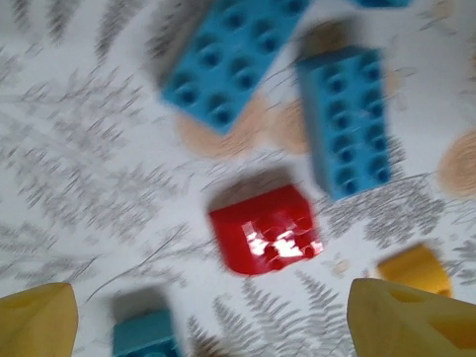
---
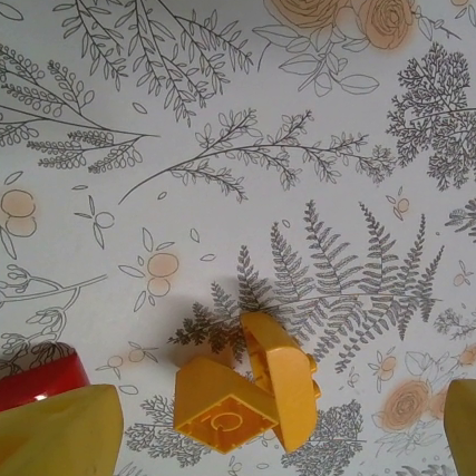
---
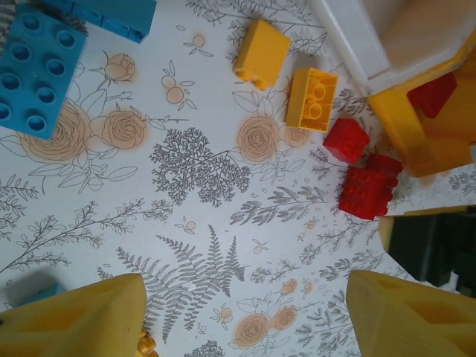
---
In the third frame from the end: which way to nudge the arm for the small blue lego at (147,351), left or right left
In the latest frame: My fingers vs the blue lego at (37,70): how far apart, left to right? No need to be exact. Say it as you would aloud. left by four inches
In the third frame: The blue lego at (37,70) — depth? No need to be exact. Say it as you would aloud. six inches
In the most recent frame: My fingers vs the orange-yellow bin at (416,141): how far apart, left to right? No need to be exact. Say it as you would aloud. right by seven inches
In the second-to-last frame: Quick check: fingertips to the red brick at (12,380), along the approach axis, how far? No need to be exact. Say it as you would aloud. two inches
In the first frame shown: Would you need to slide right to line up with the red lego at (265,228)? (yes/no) yes
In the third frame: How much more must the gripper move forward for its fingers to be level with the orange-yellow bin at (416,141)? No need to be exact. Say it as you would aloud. eight inches
